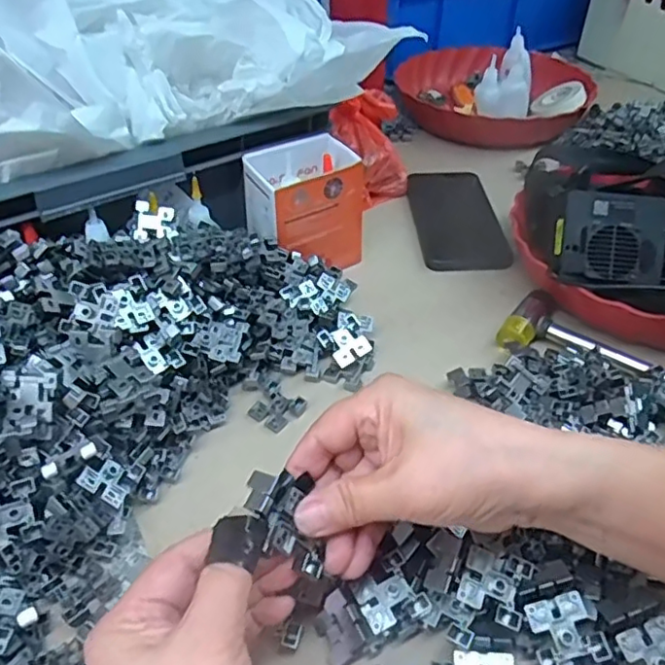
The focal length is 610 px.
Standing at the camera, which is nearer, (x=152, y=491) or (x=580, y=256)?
(x=152, y=491)

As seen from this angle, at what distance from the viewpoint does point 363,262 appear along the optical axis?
1.838ft

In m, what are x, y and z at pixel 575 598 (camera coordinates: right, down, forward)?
(0.117, 0.128, 0.297)

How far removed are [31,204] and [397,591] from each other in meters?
0.35

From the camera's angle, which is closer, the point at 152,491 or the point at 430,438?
the point at 430,438

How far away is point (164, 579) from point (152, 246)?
252 mm

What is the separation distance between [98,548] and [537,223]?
0.43 metres

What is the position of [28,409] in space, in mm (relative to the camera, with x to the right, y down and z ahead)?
(-170, 43, 344)

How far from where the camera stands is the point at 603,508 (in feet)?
0.87

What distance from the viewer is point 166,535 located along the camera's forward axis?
0.36 metres

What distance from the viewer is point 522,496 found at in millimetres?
254

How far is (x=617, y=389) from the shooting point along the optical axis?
413 mm

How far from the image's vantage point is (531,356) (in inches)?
17.89

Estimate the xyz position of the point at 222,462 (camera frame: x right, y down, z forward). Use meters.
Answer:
(-0.072, 0.084, 0.400)

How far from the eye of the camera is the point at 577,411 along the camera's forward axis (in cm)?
41.3

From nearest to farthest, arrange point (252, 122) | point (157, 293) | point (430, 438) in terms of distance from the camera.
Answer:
point (430, 438)
point (157, 293)
point (252, 122)

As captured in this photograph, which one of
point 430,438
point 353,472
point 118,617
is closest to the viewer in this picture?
point 118,617

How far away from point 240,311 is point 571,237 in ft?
0.84

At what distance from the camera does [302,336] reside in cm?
45.8

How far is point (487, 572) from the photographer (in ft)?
0.98

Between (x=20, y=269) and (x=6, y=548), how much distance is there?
0.563 ft

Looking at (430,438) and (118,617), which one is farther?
(430,438)

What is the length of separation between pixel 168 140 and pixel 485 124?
1.250 feet
